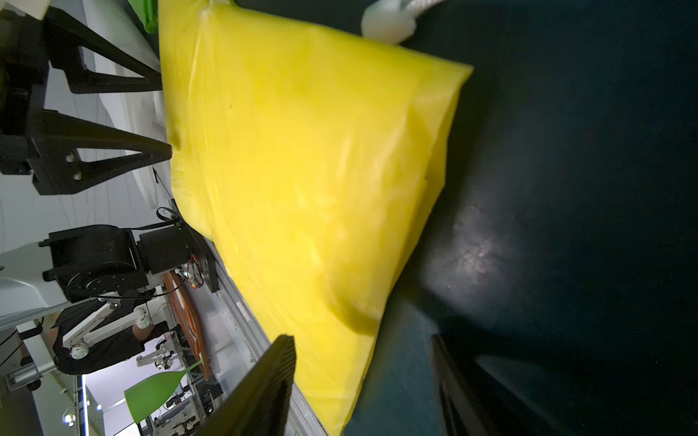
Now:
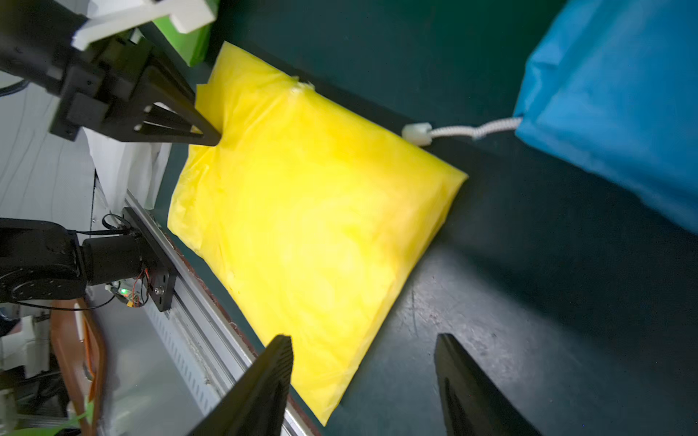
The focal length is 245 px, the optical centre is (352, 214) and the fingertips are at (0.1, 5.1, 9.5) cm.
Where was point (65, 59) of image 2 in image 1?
out of view
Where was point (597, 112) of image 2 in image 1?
out of view
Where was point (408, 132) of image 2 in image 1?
[370, 18]
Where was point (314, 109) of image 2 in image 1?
[224, 32]
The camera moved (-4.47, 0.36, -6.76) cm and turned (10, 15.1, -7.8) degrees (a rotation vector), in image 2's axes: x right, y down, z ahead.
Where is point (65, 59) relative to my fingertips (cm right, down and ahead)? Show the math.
In image 1: out of view, so can't triangulate
Depth ≈ 16.3 cm
Right of the camera ≈ -19.2 cm
Down from the camera ≈ -9.6 cm
From the fingertips = (right, down, depth) - fingertips = (-19.2, -9.6, 16.3) - (0.1, 5.1, 9.5) = (-19.3, -14.7, 6.8) cm
If I closed now, would that point be between the fingertips? no
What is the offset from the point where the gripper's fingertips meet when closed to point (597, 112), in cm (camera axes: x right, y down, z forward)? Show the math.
In image 1: out of view, so can't triangulate
Depth ≈ 9.8 cm
Right of the camera ≈ 9.8 cm
Down from the camera ≈ -3.8 cm
From the fingertips = (right, down, depth) - fingertips = (9.8, -3.8, 9.8) - (0.1, 5.1, 9.5) = (9.7, -8.9, 0.3) cm
If I closed now, would that point be between the fingertips? no
